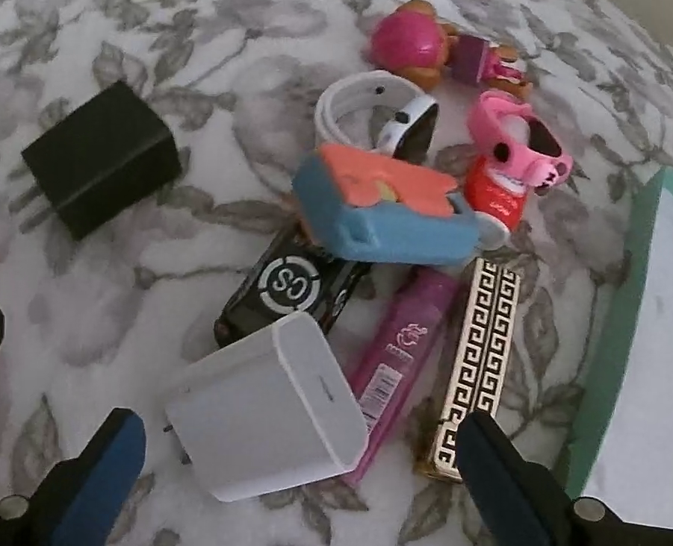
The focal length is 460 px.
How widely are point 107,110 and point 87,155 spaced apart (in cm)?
2.2

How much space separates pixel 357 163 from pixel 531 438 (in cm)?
11.9

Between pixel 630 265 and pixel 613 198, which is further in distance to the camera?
pixel 613 198

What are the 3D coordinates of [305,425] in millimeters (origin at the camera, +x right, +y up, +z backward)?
(-7, -36, -104)

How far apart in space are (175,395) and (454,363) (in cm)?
8.9

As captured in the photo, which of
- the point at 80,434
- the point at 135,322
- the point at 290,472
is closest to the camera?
the point at 290,472

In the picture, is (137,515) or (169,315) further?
(169,315)

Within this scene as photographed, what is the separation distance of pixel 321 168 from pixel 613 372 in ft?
0.419

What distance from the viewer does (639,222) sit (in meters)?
0.197

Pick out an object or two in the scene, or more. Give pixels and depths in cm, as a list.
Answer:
- black charger (102, 158): 14.5 cm
- gold patterned bar (483, 367): 14.9 cm
- black box (289, 285): 13.7 cm
- purple tube (401, 352): 15.1 cm
- white charger cube (267, 404): 10.7 cm
- white wristband (364, 106): 21.0 cm

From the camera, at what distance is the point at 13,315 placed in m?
0.140

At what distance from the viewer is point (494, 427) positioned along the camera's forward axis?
3.74 inches

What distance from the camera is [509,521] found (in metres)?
0.077

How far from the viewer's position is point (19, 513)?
5.8 cm

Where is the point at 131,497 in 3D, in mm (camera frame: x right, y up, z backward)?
(-64, -72, -124)

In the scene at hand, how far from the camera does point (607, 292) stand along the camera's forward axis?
19.2cm

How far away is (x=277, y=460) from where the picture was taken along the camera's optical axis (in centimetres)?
10.8

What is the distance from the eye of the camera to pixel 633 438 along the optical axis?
6.30 inches
